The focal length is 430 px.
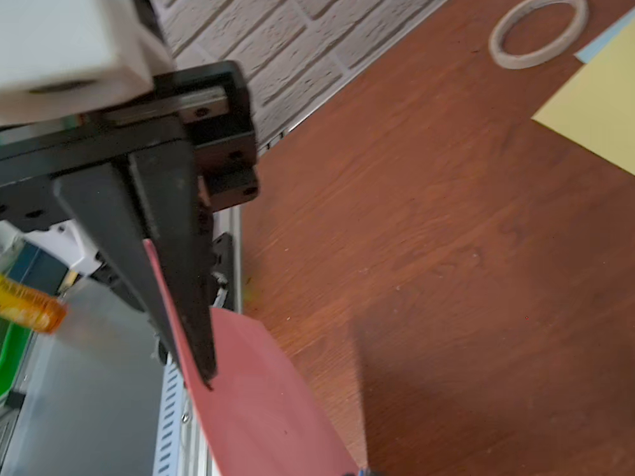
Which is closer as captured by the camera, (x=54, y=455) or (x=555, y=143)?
(x=555, y=143)

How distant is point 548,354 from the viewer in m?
0.27

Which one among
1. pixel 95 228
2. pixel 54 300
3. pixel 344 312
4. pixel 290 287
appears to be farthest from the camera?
pixel 54 300

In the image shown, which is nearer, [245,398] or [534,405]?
[245,398]

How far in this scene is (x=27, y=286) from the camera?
86.4 centimetres

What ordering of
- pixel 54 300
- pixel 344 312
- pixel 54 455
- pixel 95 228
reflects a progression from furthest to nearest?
pixel 54 300
pixel 54 455
pixel 344 312
pixel 95 228

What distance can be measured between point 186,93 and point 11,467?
0.74 meters

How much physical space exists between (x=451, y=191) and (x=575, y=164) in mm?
106

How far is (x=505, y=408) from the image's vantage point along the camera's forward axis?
270 mm

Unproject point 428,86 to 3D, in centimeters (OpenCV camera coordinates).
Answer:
(12.9, -16.1, 48.7)

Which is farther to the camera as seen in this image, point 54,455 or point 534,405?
point 54,455

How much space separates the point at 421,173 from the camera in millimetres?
427

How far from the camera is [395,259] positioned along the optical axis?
1.298ft

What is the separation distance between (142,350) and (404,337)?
0.41m

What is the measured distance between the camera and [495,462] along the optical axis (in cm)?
25.9

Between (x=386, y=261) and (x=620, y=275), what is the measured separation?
0.19 m

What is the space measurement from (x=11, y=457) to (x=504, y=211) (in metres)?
0.79

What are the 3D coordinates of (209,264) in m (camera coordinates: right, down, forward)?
(-0.045, 0.011, 0.189)

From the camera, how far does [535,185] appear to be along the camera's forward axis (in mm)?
336

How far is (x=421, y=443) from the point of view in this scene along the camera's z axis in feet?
0.97

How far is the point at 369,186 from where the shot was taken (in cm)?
47.0

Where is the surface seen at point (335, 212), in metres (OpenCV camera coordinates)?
(0.022, -0.026, 0.487)

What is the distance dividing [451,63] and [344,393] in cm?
35.6
